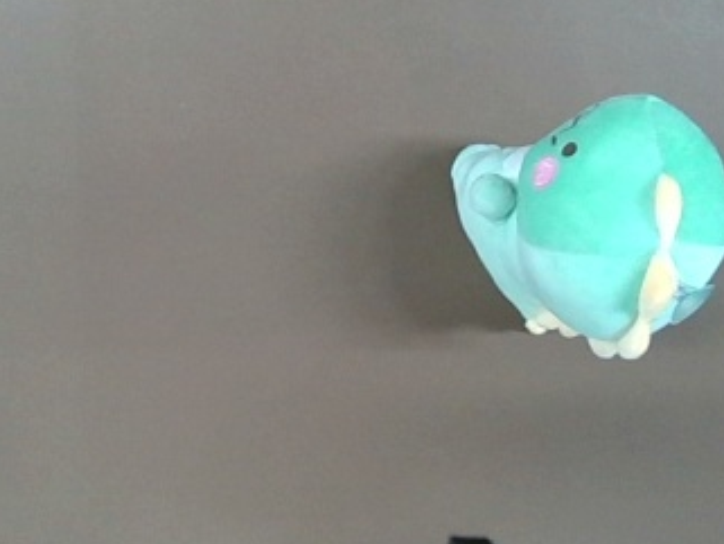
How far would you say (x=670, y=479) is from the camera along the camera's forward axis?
2.168 feet

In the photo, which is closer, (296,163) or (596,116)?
(596,116)

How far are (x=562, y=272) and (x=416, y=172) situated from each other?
16.6cm

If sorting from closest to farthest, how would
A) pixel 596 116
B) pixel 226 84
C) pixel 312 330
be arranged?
1. pixel 596 116
2. pixel 226 84
3. pixel 312 330

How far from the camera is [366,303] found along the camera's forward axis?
0.61 m

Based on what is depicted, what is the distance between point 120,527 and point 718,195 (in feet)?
1.47

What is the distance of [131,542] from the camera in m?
0.63

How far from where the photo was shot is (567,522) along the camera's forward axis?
25.96 inches

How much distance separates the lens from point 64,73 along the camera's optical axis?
0.56m

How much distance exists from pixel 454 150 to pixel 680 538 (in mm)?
331

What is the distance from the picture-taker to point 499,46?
58.4cm

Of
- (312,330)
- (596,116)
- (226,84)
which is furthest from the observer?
(312,330)

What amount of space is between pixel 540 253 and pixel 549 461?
0.762 ft

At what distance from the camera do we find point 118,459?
61.2 cm

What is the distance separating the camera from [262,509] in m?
0.63

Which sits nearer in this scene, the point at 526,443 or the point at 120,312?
the point at 120,312

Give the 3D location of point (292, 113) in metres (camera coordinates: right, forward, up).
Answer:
(-0.047, 0.578, 0.105)

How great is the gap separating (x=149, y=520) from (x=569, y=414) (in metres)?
0.31

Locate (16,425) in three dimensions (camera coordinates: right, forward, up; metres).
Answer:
(-0.245, 0.599, -0.109)

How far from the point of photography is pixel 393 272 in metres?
0.61

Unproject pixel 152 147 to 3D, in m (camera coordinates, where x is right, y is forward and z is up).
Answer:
(-0.141, 0.571, 0.083)

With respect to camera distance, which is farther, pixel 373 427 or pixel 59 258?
pixel 373 427

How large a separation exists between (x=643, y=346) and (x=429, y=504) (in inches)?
9.70
